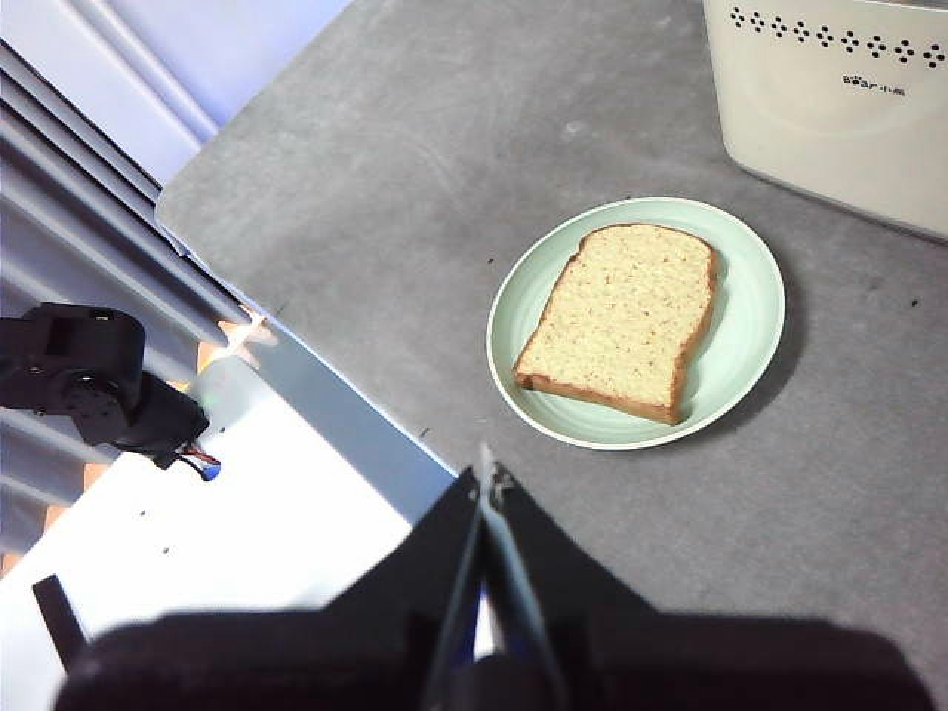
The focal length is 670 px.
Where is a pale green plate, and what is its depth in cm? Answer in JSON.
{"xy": [748, 317], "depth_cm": 42.9}
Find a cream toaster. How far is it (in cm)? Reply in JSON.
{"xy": [830, 89], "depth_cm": 36.0}
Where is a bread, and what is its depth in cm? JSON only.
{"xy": [630, 314], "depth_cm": 44.7}
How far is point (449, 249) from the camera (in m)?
0.573
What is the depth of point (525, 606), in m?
0.085
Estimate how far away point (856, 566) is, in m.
0.345
